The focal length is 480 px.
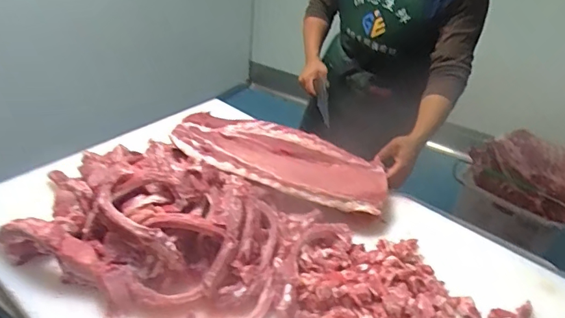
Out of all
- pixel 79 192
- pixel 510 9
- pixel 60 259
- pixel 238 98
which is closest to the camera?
pixel 60 259

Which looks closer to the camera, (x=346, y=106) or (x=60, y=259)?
(x=60, y=259)

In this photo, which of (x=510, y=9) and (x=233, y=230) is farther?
(x=510, y=9)

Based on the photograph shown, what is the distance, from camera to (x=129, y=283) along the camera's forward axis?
820 millimetres

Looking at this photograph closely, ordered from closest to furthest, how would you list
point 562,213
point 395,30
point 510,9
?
point 395,30 → point 510,9 → point 562,213

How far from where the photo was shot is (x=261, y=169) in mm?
1021

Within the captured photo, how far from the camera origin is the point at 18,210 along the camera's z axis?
1063 millimetres

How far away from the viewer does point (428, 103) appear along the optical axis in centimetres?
118.5

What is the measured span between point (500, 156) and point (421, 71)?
0.785 m

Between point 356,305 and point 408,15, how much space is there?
2.531 feet

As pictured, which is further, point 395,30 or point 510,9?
point 510,9

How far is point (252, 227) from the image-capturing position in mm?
895

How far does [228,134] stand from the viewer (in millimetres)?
1053

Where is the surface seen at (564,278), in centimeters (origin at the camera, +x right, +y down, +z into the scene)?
(57.5, 24.4, 98.2)

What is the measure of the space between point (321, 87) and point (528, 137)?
1.099 metres

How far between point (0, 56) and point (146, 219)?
36.0cm

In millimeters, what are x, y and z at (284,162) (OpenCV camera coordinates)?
(5, 8, 1058)

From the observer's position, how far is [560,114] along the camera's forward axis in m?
1.939

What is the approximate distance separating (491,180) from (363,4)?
1006 millimetres

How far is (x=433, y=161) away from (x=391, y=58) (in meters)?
0.806

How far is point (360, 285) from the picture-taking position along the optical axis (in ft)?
2.836

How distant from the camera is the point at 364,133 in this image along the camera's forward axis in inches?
59.17

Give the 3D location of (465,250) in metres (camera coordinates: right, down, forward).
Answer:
(0.390, 0.194, 1.026)
